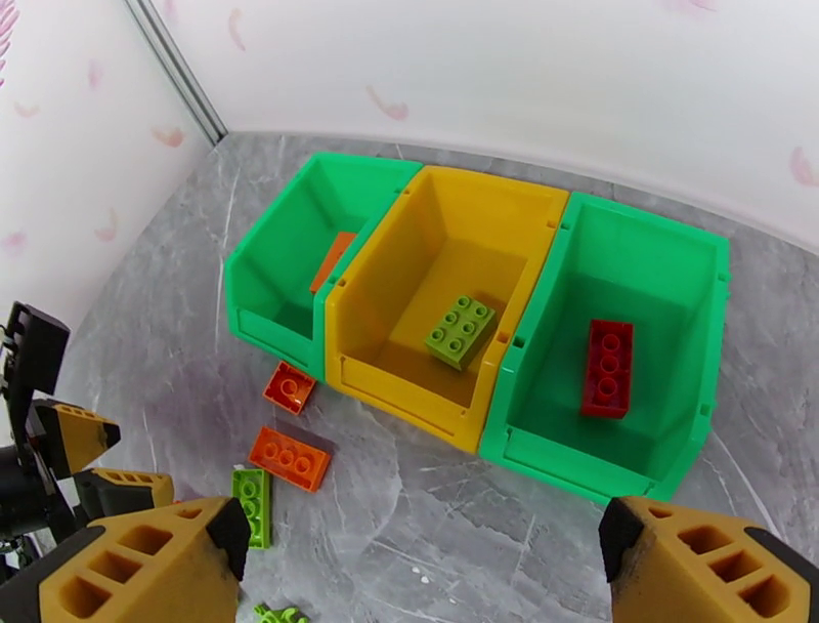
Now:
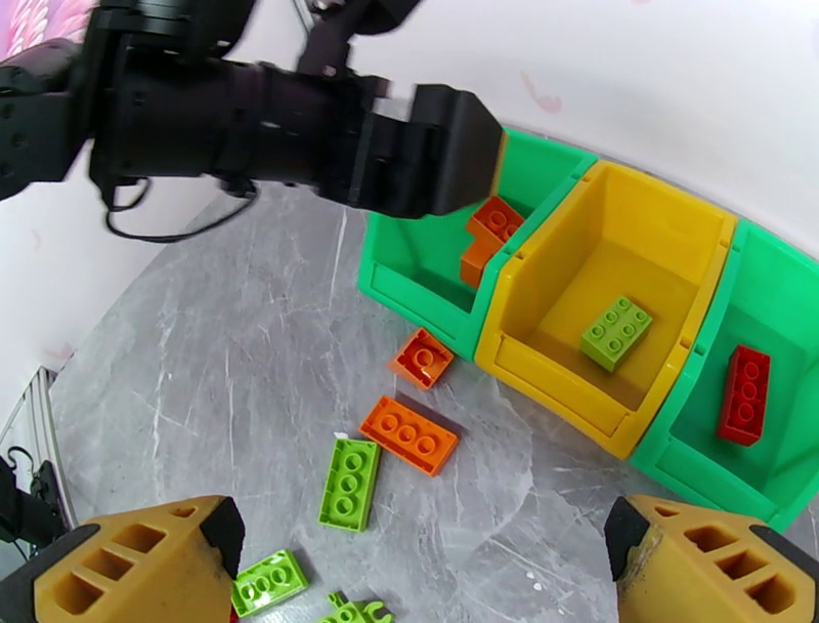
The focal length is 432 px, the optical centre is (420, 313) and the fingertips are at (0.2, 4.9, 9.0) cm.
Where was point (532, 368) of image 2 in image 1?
[375, 382]
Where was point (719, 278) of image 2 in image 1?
[543, 263]
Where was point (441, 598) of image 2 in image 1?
[344, 599]
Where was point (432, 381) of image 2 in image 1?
[300, 406]
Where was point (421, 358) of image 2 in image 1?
[287, 387]
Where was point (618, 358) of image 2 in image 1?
[462, 356]
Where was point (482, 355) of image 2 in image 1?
[330, 377]
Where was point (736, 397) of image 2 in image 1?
[596, 372]
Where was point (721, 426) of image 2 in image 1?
[583, 405]
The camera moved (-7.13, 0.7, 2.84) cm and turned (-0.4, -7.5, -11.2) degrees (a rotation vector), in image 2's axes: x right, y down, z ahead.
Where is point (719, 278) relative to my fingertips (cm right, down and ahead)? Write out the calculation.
Same point in image 1: (543, 263)
Lens distortion: too large to triangulate
Depth ≈ 21.5 cm
Right of the camera ≈ 18.5 cm
Down from the camera ≈ -2.2 cm
From the fingertips = (right, down, depth) - fingertips = (18.5, -2.2, 21.5) - (0.2, 4.9, 9.0) = (18.3, -7.1, 12.5) cm
Between the fingers? no
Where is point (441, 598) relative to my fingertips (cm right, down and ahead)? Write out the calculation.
Same point in image 1: (344, 599)
Lens distortion: too large to triangulate
Depth ≈ 22.5 cm
Right of the camera ≈ 1.4 cm
Down from the camera ≈ 18.0 cm
From the fingertips = (right, down, depth) - fingertips = (1.4, 18.0, 22.5) - (0.2, 4.9, 9.0) = (1.2, 13.1, 13.5) cm
Between the fingers? no
